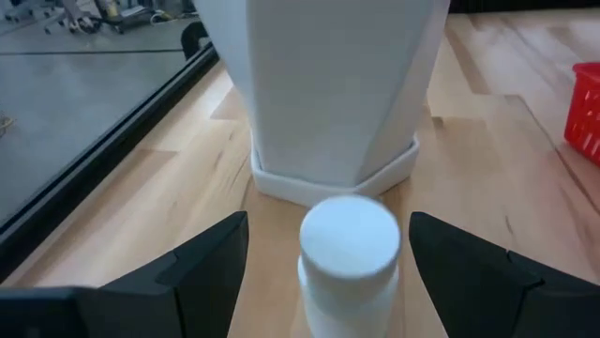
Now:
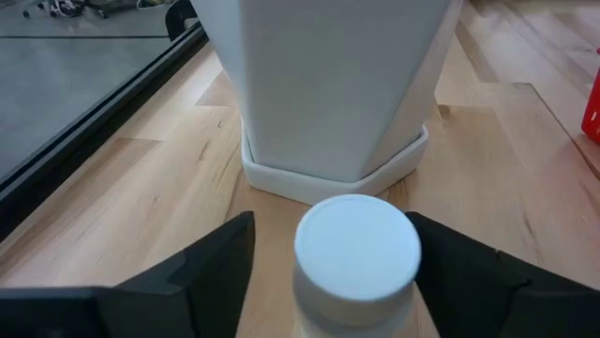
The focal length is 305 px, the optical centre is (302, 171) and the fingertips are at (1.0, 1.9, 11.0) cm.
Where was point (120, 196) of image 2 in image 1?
[143, 202]
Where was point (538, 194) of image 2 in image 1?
[521, 199]
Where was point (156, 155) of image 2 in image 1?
[174, 165]
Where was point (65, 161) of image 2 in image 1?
[95, 171]
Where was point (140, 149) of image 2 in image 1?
[160, 160]
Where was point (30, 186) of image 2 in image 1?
[65, 194]
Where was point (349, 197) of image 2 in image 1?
[343, 198]
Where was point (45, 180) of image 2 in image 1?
[78, 188]
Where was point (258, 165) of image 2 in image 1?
[265, 173]
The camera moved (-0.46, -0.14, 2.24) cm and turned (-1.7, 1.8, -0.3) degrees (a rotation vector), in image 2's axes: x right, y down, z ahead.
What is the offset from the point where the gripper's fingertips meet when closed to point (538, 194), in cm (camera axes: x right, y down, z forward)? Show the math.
In image 1: (521, 199)
Lens distortion: small
With the camera's turn undone = (521, 199) rotated by (1.7, -1.8, 0.3) degrees = (506, 190)
Parallax in x = 506 - 538 = -32 px
Pixels from centre = 506 - 302 = 204 px
Depth = (focal length * move right - pixels from centre * move ahead) / parallax = (305 * (-0.46) - 204 * 2.24) / (-32) = (-140.3 - 456.96) / (-32) = -597.26 / (-32) = 18.7 cm
Right of the camera: about 14.7 cm
Down from the camera: about 1.4 cm
Offset = (right, down, depth) - fingertips = (14.7, 1.4, 18.7) - (1.0, 1.9, 11.0) = (13.7, -0.5, 7.7) cm
Would the fingertips close on that exact spot? no
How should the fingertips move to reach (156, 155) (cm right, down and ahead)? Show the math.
In image 1: (174, 165)
Lens distortion: small
With the camera's turn undone = (174, 165) rotated by (1.7, -1.8, 0.3) degrees = (162, 155)
Parallax in x = 162 - 156 = 6 px, too small to triangulate
Estimated depth: about 24.0 cm
Right of the camera = (x - centre x) * depth / focal length = (156 - 302) * 24.0 / 305 = -11.5 cm
Down from the camera = (y - centre y) * depth / focal length = (155 - 171) * 24.0 / 305 = -1.3 cm
Offset = (right, down, depth) - fingertips = (-11.5, -1.3, 24.0) - (1.0, 1.9, 11.0) = (-12.5, -3.2, 13.0) cm
Would the fingertips close on that exact spot? no
